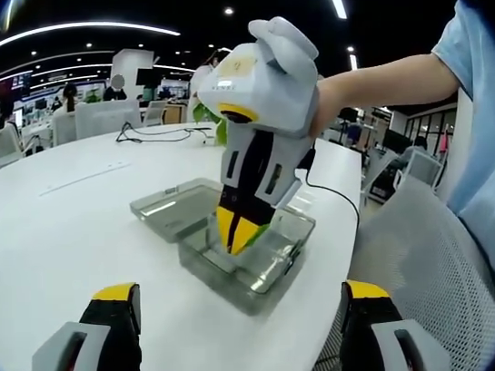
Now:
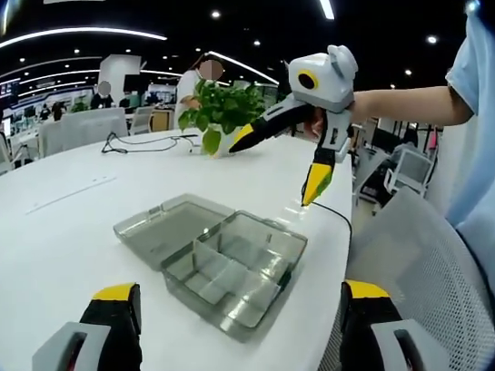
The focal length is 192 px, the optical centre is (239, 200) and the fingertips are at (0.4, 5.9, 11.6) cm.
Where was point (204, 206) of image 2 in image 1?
[218, 189]
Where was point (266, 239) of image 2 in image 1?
[276, 220]
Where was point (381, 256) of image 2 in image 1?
[386, 242]
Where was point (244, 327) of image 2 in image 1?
[254, 301]
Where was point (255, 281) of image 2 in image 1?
[265, 258]
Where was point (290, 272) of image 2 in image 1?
[299, 249]
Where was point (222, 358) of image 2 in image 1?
[230, 330]
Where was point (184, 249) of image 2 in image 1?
[199, 224]
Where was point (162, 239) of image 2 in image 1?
[176, 217]
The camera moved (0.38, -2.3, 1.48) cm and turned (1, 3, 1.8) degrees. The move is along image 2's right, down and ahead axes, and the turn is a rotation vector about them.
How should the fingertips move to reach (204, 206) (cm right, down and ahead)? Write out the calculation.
In image 1: (218, 189)
Lens distortion: small
Without the rotation = (218, 189) rotated by (-1, -3, -1.8) degrees = (207, 193)
Shift in y = 193 - 206 = -13 px
Pixels from centre = 193 - 200 = -7 px
Depth = (focal length * move down - pixels from centre * move ahead) / shift = (192 * (-2.3) - (-7) * 1.48) / (-13) = (-441.6 - (-10.36)) / (-13) = -431.24 / (-13) = 33.2 cm
Right of the camera = (x - centre x) * depth / focal length = (204 - 239) * 33.2 / 192 = -6.1 cm
Down from the camera = (y - centre y) * depth / focal length = (206 - 200) * 33.2 / 192 = 1.0 cm
Offset = (right, down, depth) - fingertips = (-6.1, 1.0, 33.2) - (0.4, 5.9, 11.6) = (-6.5, -4.9, 21.6) cm
Is that point where the fingertips would close? no
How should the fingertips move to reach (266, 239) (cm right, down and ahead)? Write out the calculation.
In image 1: (276, 220)
Lens distortion: small
Without the rotation = (276, 220) rotated by (-1, -3, -1.8) degrees = (266, 222)
Shift in y = 222 - 239 = -17 px
Pixels from centre = 222 - 200 = 22 px
Depth = (focal length * move down - pixels from centre * move ahead) / shift = (192 * (-2.3) - 22 * 1.48) / (-17) = (-441.6 - 32.56) / (-17) = -474.16 / (-17) = 27.9 cm
Right of the camera ≈ 4.1 cm
Down from the camera ≈ 5.7 cm
Offset = (right, down, depth) - fingertips = (4.1, 5.7, 27.9) - (0.4, 5.9, 11.6) = (3.7, -0.2, 16.3) cm
Is that point where the fingertips would close? no
